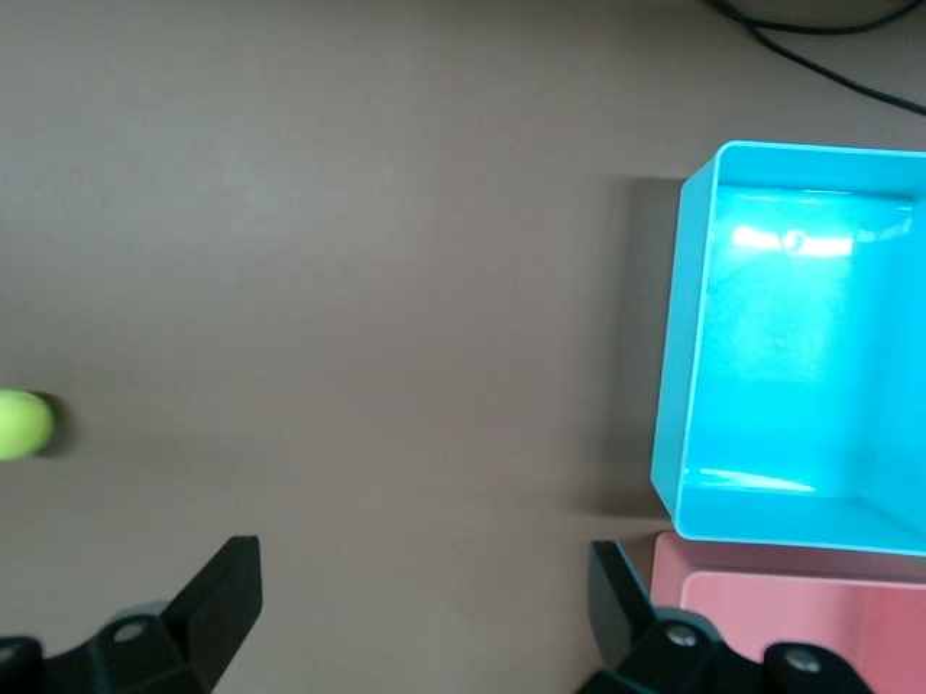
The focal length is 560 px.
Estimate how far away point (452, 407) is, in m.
0.55
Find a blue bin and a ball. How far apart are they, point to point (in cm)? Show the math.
Blue bin: pixel (680, 363), depth: about 48.6 cm
Ball: pixel (19, 424), depth: about 51.9 cm
Difference in the image plane: about 60.8 cm
Depth difference = 51.9 - 48.6 = 3.3 cm
Total distance = sqrt(difference in the image plane^2 + depth difference^2) = sqrt(60.8^2 + 3.3^2) = 60.9 cm
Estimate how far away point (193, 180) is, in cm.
53.3
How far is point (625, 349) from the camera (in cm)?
54.2
